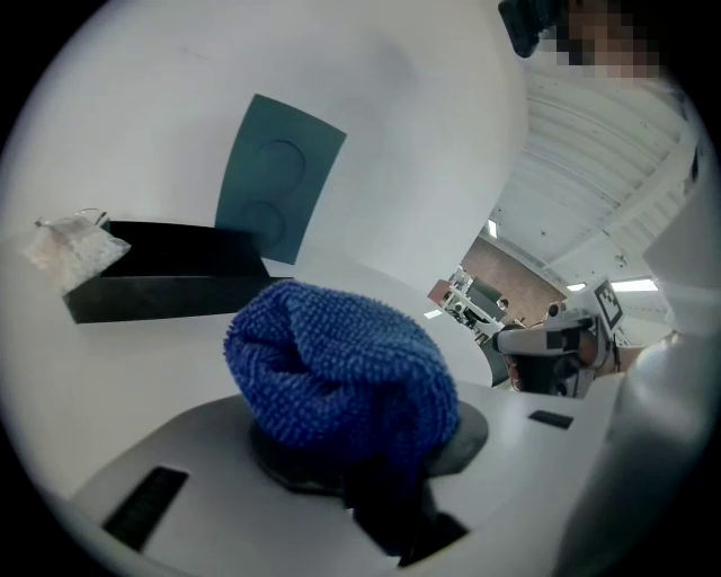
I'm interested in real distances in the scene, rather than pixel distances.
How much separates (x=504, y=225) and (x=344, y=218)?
464.5 centimetres

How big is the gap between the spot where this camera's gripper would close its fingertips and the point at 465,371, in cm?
27.7

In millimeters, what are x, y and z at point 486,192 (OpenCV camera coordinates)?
(886, -665, 950)

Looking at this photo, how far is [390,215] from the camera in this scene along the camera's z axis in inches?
22.53

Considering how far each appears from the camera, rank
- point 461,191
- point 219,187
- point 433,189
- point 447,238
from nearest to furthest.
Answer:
point 219,187
point 433,189
point 461,191
point 447,238

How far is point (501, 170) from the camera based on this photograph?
92.7 cm

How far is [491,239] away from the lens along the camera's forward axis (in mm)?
4077

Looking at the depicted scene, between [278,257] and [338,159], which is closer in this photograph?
[278,257]

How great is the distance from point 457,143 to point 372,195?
0.494 metres

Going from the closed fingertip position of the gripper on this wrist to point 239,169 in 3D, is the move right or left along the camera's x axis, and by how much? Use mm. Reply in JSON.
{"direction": "left", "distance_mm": 180}

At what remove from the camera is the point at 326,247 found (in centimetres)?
49.5

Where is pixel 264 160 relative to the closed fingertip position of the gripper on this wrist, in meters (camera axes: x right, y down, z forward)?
(-0.145, -0.232, 0.080)

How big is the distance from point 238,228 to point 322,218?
241 mm

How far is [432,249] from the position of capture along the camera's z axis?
0.926 metres

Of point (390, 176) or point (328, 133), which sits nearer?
point (328, 133)

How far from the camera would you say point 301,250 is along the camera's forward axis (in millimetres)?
386

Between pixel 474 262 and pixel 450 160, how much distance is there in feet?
15.560

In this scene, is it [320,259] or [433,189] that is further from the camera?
[433,189]

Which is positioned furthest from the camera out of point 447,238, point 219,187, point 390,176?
point 447,238

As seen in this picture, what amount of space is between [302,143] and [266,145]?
52 millimetres

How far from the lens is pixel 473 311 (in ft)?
9.065

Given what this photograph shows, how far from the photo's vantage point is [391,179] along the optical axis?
1.572 feet

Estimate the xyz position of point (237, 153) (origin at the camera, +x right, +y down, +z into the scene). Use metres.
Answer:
(-0.172, -0.184, 0.169)

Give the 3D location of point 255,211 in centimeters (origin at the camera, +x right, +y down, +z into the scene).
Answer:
(-16.4, -11.6, 22.7)

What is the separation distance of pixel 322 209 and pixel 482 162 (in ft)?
3.220

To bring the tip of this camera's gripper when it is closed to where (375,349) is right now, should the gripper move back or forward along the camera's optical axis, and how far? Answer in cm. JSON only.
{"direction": "back", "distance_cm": 6.0}

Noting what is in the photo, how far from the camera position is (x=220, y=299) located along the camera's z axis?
138 millimetres
